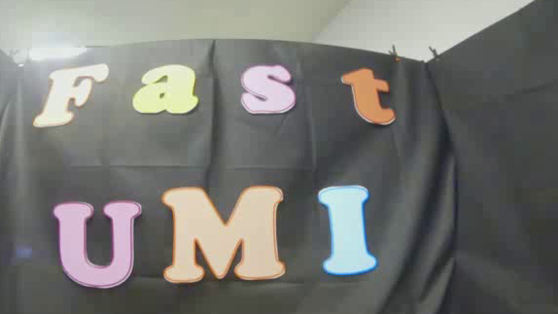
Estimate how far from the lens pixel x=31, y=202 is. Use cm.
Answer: 85.5 cm
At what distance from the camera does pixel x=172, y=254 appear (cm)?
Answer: 86.3 cm
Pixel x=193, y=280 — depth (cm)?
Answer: 84.2 cm
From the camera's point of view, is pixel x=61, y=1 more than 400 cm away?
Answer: no
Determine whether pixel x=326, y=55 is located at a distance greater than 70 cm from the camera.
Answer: yes
